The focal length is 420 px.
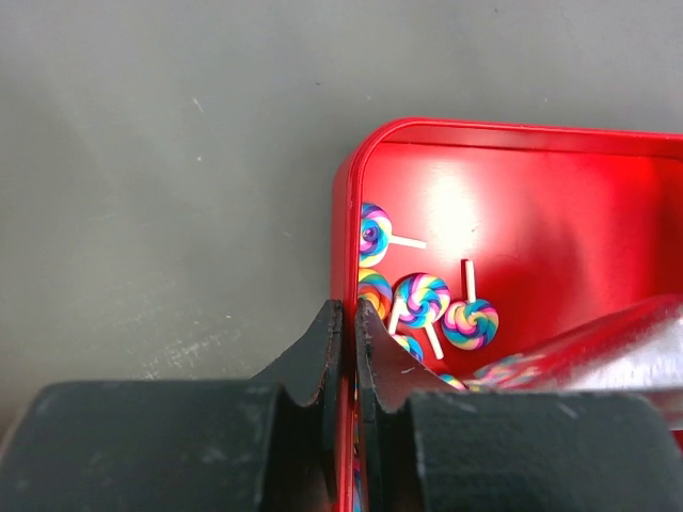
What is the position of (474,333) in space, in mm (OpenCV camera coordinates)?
(58, 35, 190)

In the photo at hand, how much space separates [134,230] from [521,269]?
177mm

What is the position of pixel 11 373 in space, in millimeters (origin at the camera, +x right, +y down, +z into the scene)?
(-149, 52, 183)

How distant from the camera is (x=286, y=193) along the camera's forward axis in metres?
0.19

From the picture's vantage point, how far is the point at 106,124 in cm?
17.8

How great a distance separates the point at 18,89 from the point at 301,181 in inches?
4.88

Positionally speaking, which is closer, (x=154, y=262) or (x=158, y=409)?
(x=158, y=409)

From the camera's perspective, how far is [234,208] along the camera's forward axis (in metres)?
0.19

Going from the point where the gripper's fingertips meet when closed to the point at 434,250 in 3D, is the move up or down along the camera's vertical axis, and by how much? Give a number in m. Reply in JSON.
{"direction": "up", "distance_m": 0.022}

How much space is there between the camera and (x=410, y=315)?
185 mm

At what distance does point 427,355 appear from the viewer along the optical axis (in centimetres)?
19.0

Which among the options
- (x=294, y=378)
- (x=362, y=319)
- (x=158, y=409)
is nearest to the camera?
(x=158, y=409)

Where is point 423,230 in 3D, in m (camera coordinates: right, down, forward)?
(0.034, -0.012, 0.187)

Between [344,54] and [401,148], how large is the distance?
5.0 centimetres

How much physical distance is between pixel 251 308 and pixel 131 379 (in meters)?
0.06

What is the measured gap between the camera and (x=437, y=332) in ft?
0.62

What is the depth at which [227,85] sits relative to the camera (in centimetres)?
18.2

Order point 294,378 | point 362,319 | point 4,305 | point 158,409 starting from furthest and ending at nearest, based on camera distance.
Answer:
point 4,305 → point 362,319 → point 294,378 → point 158,409

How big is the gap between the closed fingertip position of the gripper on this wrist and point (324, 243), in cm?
5.1

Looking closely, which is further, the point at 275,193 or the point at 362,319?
the point at 275,193

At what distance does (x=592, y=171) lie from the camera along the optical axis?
195 mm

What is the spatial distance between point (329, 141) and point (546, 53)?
0.364 ft

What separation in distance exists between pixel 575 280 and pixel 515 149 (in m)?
0.07

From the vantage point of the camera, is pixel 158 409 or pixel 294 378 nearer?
pixel 158 409

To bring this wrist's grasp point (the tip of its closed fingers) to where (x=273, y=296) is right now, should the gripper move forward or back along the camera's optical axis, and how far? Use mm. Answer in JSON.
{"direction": "forward", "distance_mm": 43}

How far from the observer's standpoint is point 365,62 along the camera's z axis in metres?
0.19

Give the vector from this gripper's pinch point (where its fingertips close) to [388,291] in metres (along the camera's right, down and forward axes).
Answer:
(0.017, -0.004, 0.034)
